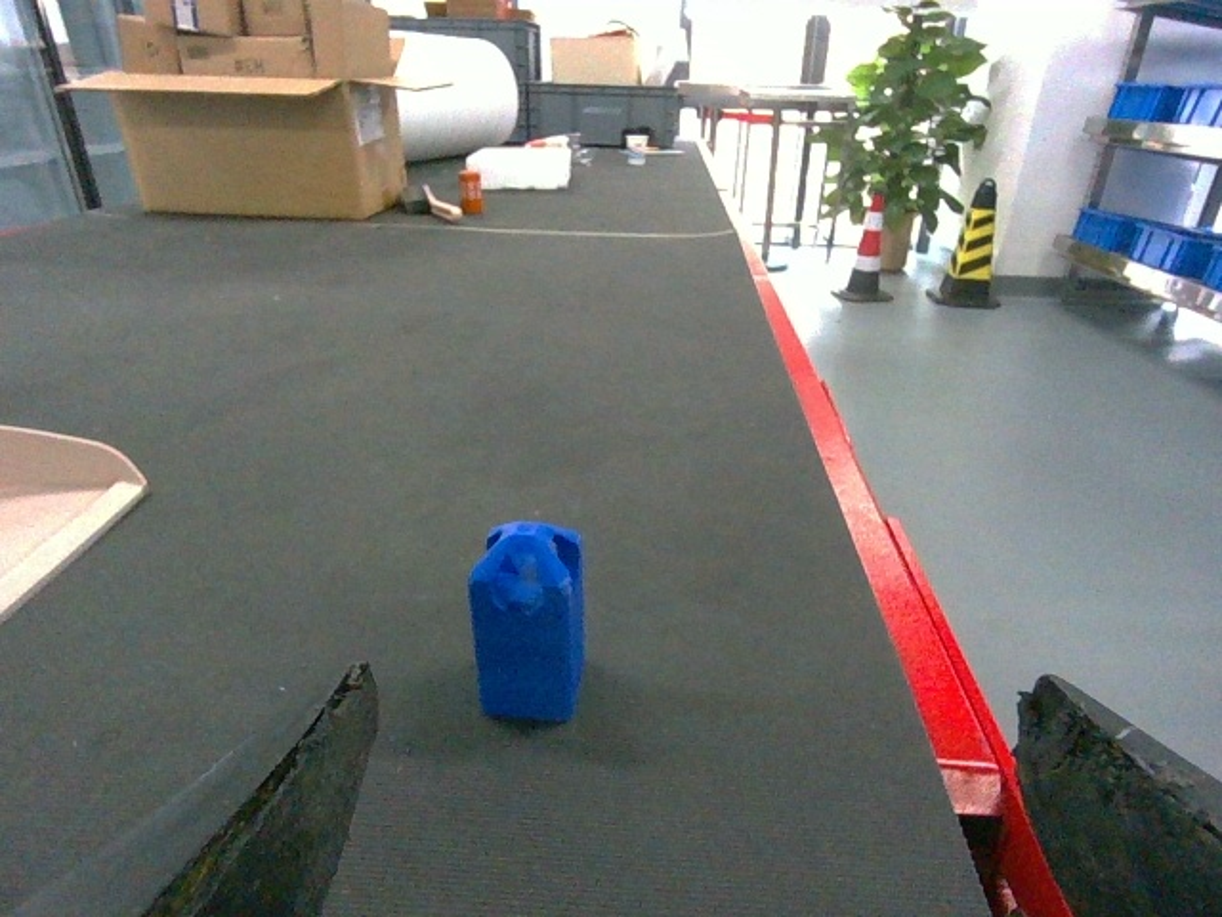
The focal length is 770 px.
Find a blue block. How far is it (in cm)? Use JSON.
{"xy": [527, 623], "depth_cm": 33.7}
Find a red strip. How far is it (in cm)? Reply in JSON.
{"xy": [869, 556], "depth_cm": 50.1}
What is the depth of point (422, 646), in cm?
41.4
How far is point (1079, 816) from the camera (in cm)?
8.5
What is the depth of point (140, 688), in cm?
38.5
